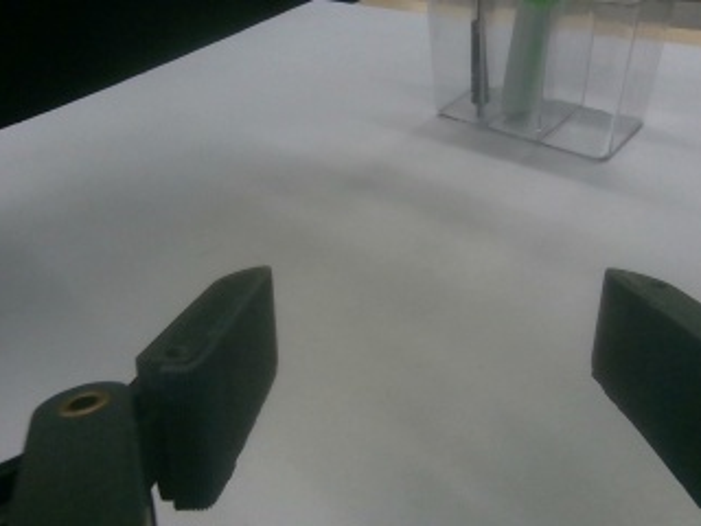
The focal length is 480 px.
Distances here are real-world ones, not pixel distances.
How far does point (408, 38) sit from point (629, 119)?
269 millimetres

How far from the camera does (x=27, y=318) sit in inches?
10.10

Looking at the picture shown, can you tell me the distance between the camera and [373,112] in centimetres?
35.8

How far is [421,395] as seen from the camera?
7.07 inches

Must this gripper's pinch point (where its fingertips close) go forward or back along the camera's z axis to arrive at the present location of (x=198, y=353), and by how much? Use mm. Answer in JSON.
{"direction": "back", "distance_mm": 42}

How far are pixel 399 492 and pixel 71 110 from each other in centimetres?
46.7

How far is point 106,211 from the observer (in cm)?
32.1

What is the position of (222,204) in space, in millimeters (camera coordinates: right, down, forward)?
(-78, -36, 302)

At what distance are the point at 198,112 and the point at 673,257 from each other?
1.202 feet

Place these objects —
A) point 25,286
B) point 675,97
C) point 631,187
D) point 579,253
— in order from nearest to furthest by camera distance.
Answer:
1. point 579,253
2. point 631,187
3. point 25,286
4. point 675,97

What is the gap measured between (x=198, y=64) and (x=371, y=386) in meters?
0.437

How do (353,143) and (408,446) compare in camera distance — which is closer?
(408,446)

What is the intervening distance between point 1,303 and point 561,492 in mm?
286

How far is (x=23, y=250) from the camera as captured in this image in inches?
11.95

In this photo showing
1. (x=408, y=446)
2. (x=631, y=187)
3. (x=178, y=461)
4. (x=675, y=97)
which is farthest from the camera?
(x=675, y=97)

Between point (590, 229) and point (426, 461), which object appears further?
point (590, 229)

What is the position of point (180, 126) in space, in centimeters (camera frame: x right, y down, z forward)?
(-13.6, -11.1, 39.8)

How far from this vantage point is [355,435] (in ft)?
0.569

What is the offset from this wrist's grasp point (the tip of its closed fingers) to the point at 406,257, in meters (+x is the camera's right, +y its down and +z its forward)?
(0.010, -0.009, 0.126)

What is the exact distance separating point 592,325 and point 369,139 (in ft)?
0.662

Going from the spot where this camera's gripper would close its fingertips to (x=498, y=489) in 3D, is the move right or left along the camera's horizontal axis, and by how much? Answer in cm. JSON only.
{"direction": "right", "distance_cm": 2.9}

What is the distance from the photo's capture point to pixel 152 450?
6.9 cm

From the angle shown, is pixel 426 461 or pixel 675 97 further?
pixel 675 97

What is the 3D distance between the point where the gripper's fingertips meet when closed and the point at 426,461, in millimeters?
79

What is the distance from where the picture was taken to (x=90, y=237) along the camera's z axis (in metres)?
0.301

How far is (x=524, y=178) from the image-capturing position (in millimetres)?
266

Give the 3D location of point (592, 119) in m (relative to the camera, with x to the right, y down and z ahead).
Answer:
(0.134, -0.080, 0.252)
